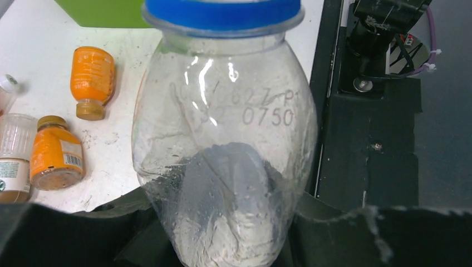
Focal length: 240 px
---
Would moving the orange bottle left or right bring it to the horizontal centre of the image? right
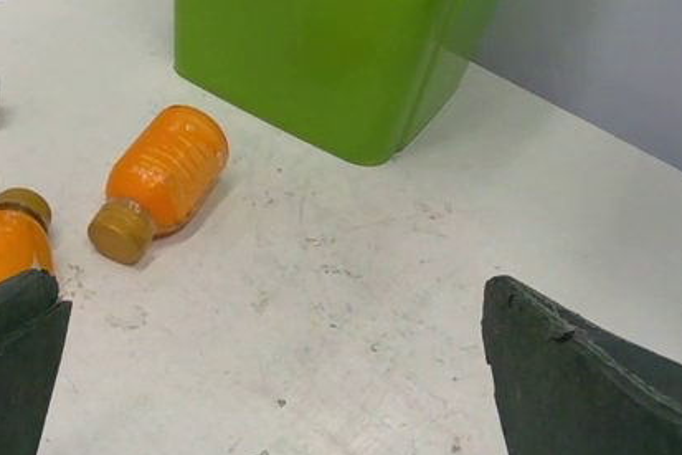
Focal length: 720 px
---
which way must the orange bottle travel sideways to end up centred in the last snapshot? right
